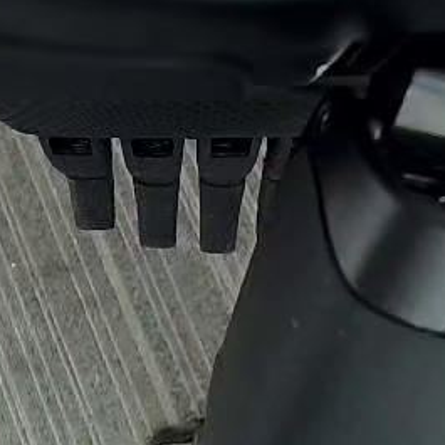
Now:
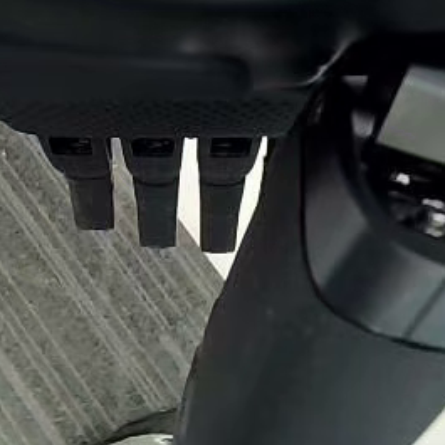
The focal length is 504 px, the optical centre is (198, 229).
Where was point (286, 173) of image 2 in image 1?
on the gripper
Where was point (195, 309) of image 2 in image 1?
hidden
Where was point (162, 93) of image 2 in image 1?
on the gripper
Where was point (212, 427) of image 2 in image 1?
on the gripper
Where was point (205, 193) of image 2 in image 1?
on the gripper
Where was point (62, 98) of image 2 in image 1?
on the gripper
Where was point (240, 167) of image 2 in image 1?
on the gripper
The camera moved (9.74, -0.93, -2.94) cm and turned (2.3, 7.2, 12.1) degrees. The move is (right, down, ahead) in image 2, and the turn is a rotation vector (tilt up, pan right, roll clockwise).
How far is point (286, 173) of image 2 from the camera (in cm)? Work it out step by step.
Same point in image 1: it moves with the camera, so can't triangulate
Depth by eye ≈ 6.5 cm
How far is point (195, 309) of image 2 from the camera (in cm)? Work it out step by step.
Same point in image 1: hidden, so can't triangulate
Depth by eye ≈ 58.4 cm
